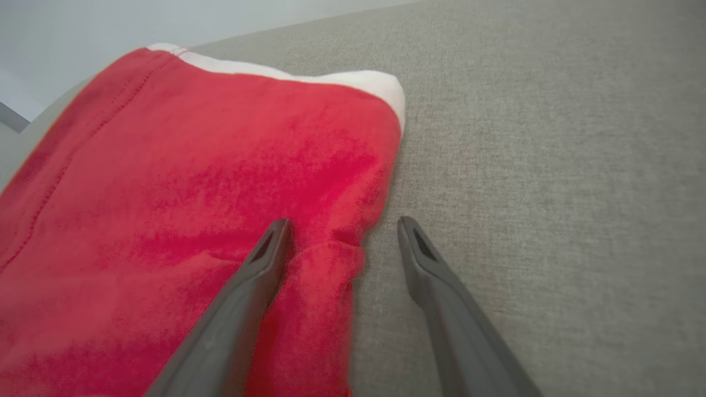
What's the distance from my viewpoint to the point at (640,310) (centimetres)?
7 cm
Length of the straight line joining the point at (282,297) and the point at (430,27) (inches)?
7 in
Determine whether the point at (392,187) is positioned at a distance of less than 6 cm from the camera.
no
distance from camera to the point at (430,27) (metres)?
0.18 m
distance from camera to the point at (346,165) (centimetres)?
11 cm
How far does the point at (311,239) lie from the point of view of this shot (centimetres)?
10 cm
